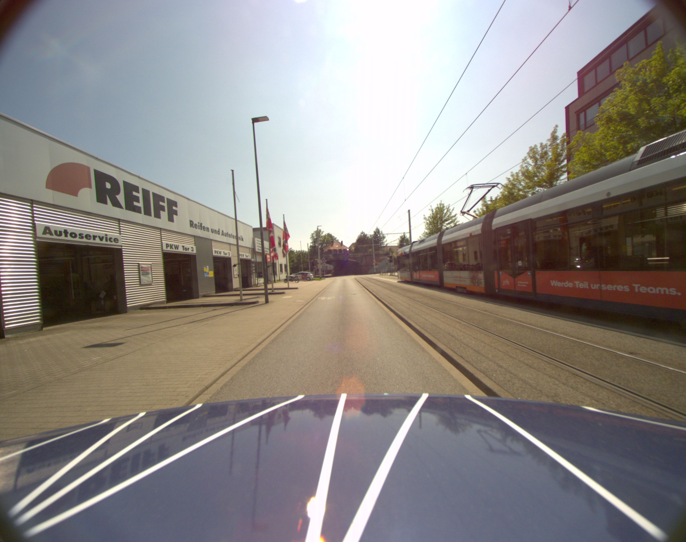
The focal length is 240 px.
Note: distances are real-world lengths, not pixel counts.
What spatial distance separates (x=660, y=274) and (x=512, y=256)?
3.08m

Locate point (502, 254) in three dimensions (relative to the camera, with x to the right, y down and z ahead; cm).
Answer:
(534, -64, 812)

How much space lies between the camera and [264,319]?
28.1 ft

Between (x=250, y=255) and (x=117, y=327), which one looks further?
(x=250, y=255)

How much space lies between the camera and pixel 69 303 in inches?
516

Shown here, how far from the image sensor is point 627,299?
4.51 meters

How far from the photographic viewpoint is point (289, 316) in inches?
358

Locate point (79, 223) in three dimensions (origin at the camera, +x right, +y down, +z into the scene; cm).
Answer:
(-1021, -194, 928)

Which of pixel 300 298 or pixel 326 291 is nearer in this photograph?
pixel 300 298

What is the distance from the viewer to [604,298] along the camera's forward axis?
4.91m

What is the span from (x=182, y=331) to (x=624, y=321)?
35.2 feet

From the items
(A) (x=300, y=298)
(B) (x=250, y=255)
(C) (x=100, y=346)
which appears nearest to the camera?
(C) (x=100, y=346)

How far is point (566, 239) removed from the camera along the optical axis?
788 centimetres

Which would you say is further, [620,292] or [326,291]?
[326,291]

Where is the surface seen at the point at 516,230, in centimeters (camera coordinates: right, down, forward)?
(521, -132, 729)

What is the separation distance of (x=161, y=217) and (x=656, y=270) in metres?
18.5

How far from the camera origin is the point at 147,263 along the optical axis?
483 inches

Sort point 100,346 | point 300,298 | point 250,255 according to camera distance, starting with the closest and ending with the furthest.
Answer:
point 100,346 → point 300,298 → point 250,255

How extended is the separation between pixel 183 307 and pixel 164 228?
5.17 meters

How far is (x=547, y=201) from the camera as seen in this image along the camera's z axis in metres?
6.26

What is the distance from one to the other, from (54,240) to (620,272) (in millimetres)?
15904

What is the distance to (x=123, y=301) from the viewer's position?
35.9ft

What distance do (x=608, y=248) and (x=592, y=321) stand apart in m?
2.81
